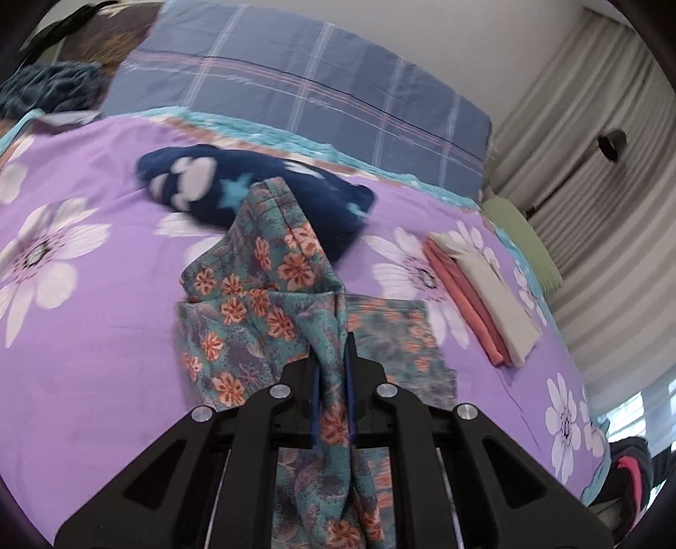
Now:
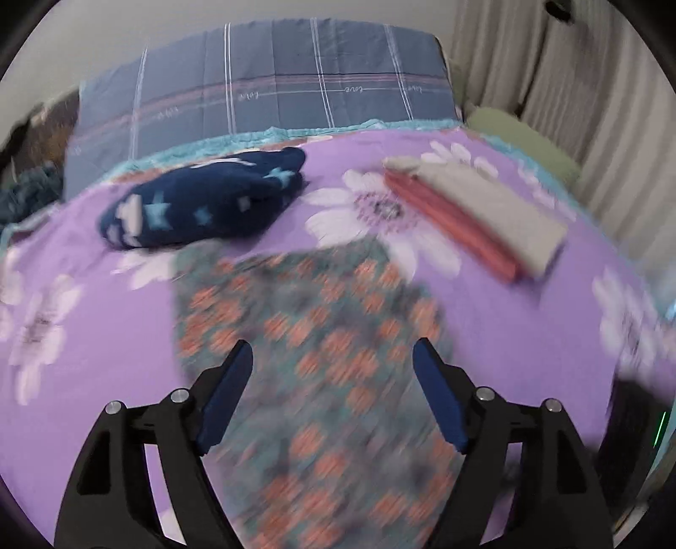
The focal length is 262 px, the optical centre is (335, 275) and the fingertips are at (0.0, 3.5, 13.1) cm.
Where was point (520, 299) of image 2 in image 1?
[500, 377]
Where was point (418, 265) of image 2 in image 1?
[446, 334]
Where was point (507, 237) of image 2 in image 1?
[506, 330]
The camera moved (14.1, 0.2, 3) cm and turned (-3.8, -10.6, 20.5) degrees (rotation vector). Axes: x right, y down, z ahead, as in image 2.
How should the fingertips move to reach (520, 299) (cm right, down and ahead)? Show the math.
Match in image 1: (500, 377)
Lens distortion: too large to triangulate
Estimated depth ≈ 25.4 cm
Right of the camera ≈ 22.1 cm
Down from the camera ≈ 2.9 cm
From the fingertips = (right, down, depth) - fingertips = (22.1, 2.9, 25.4) - (0.0, 3.5, 13.1) = (22.1, -0.6, 12.3) cm
Between the fingers? no
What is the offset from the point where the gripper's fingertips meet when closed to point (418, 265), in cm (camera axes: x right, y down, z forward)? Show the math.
Match in image 1: (446, 334)
Lens distortion: too large to triangulate
Estimated depth ≈ 27.8 cm
Right of the camera ≈ 9.2 cm
Down from the camera ≈ -1.1 cm
From the fingertips = (right, down, depth) - fingertips = (9.2, -1.1, 27.8) - (0.0, 3.5, 13.1) = (9.2, -4.6, 14.7) cm
Between the fingers? no
